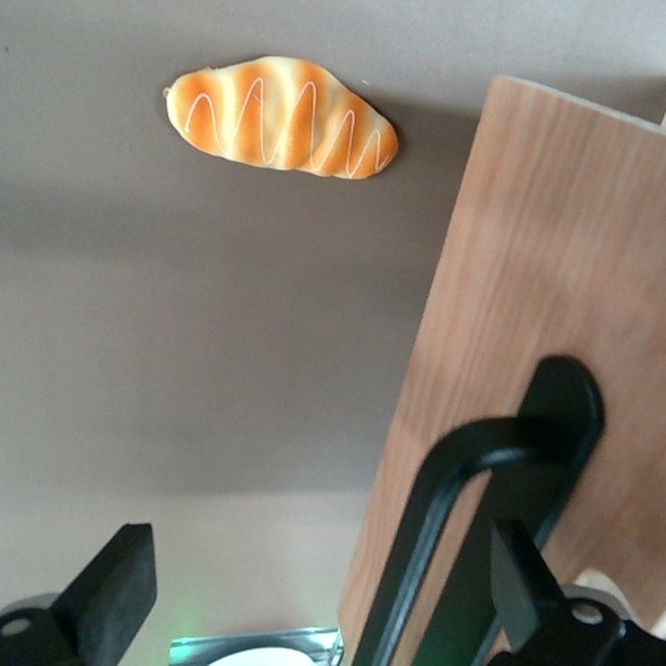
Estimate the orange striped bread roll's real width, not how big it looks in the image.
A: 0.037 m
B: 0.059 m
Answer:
B
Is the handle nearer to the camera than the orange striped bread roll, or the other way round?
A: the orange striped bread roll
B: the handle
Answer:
B
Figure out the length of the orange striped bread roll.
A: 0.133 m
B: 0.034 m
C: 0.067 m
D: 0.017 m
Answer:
A
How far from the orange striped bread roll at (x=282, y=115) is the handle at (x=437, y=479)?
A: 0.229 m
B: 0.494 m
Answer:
A
